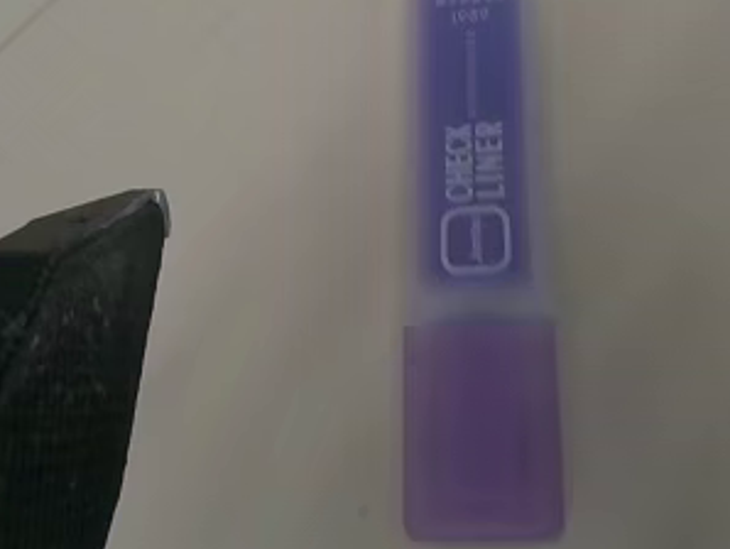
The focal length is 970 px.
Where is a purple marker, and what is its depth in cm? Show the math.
Location: (483, 449)
Edges: (415, 237), (540, 237)
Span in the image = 540 - 415 = 125 px
Physical span: about 2.2 cm
Distance from the camera = focal length * physical span / span in the image = 970 * 2.2 / 125 = 17.1 cm
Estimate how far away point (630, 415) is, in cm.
16.4
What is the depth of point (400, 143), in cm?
19.9
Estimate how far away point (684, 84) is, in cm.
18.9
